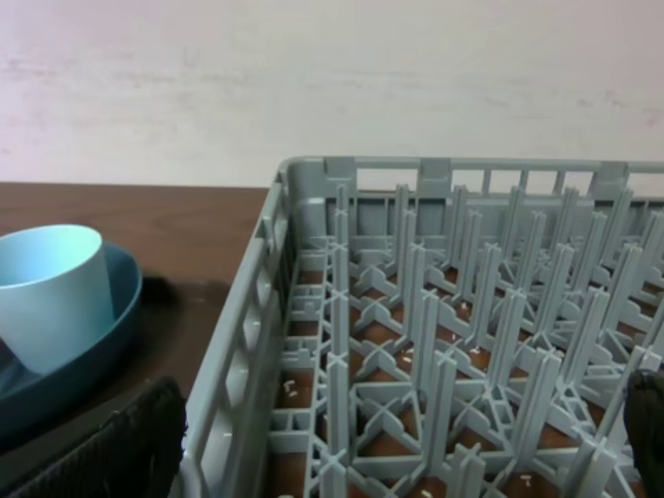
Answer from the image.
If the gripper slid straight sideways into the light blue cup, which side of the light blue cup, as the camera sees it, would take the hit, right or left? right
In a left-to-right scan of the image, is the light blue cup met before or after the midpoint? before
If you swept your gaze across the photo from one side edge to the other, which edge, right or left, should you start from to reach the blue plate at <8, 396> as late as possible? right
